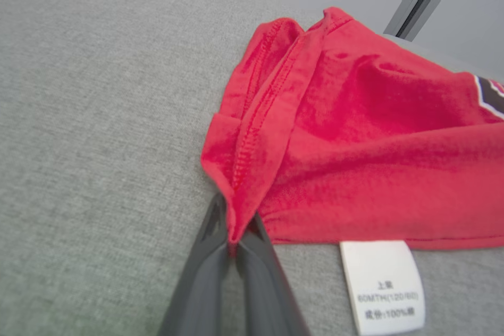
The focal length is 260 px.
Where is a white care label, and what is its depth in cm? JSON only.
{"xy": [379, 266], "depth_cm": 9.6}
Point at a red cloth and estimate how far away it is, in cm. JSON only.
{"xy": [363, 145], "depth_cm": 11.6}
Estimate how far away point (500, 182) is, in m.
0.120
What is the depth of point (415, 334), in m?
0.088
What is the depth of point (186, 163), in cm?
11.1
